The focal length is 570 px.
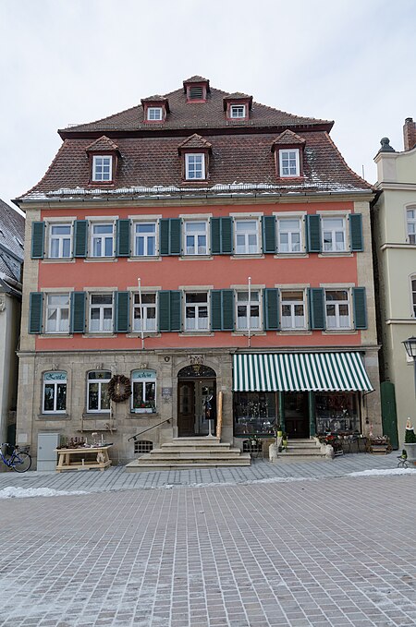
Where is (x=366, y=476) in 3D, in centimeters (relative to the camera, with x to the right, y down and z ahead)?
(448, 460, 1603)

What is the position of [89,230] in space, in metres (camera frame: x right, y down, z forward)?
(-4.77, -3.34, 22.75)

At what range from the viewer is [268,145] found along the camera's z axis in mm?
24297

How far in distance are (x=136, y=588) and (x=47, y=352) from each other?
16.0m

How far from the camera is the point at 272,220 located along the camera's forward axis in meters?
22.5

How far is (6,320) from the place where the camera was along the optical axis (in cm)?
2228

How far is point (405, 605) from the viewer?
589 cm

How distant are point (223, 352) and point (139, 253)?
523cm

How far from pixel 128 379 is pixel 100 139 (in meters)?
10.1

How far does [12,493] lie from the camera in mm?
15391

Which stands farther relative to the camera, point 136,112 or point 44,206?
point 136,112

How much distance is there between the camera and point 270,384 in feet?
67.5

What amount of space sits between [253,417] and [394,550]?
1376 cm

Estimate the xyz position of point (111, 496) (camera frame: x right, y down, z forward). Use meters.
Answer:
(-2.46, 4.67, 14.46)

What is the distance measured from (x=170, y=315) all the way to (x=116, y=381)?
3.26 m

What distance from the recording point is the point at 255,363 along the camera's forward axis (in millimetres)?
21438

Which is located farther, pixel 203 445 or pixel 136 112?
pixel 136 112

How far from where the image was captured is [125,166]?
23984 millimetres

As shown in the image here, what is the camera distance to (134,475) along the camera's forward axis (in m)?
18.1

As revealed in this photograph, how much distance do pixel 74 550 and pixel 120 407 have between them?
505 inches
